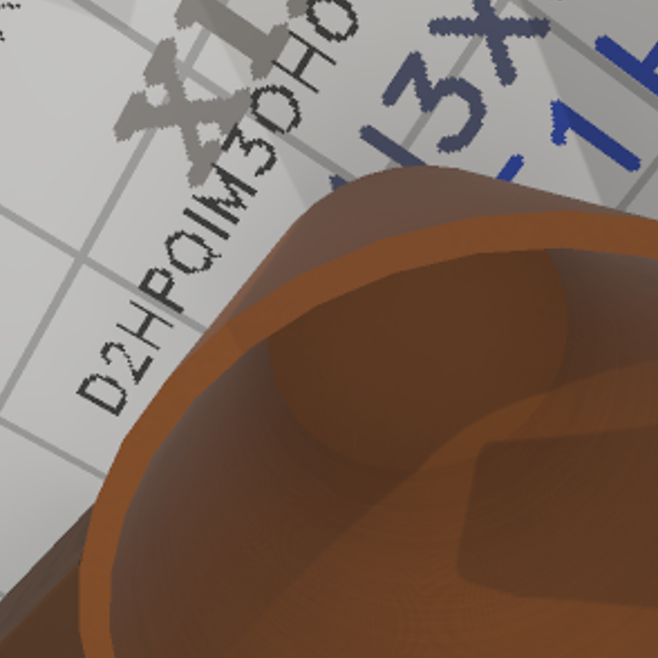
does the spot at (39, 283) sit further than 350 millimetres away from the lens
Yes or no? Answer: No.
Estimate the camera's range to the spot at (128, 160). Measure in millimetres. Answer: 164
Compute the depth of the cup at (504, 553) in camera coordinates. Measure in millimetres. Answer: 156
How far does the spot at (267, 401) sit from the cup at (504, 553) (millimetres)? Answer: 48
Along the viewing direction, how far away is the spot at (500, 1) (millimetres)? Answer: 158
